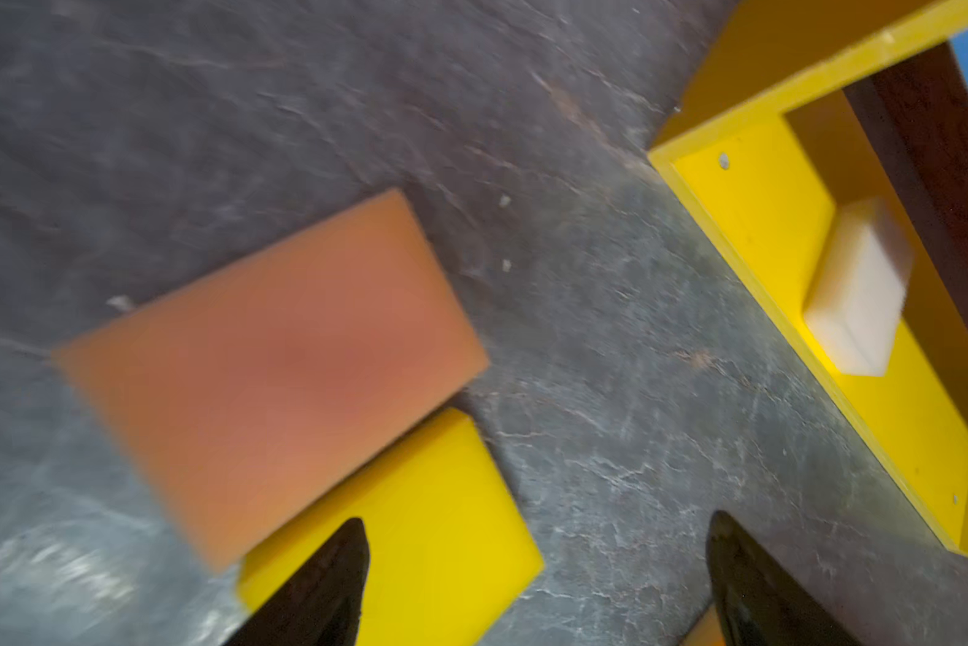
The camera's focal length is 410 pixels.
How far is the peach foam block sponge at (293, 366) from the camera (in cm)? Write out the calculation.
True size ≈ 7.1 cm
Opposite edges: (222, 269), (364, 461)
Size in pixels = √((364 − 222)² + (461 − 269)²) = 239 px
Distance from the camera = focal length × true size ÷ size in pixels = 410 × 7.1 ÷ 239 = 12.2 cm
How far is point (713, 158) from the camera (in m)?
0.261
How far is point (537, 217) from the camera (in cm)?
21.0
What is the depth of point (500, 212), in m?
0.200
